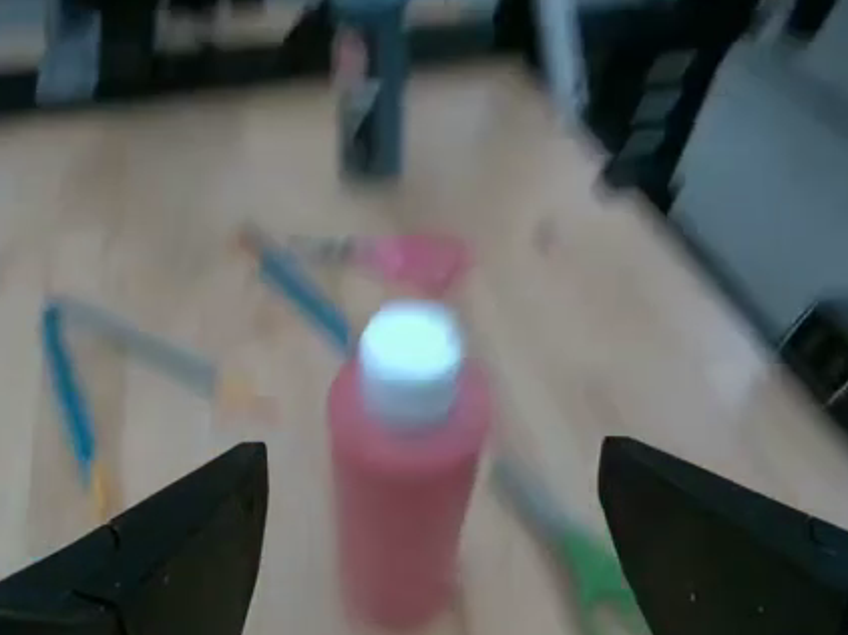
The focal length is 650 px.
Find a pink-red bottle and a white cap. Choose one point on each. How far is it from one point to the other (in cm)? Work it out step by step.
Pink-red bottle: at (410, 390), depth ≈ 17.4 cm
White cap: at (410, 340), depth ≈ 17.7 cm
Difference across the image ≈ 1.3 cm
Depth difference = 17.7 - 17.4 = 0.3 cm
Total distance = √(difference across the image² + depth difference²) = √(1.3² + 0.3²) = 1.3 cm
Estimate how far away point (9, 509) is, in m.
0.322
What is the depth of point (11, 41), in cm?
64.8
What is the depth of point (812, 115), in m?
2.112
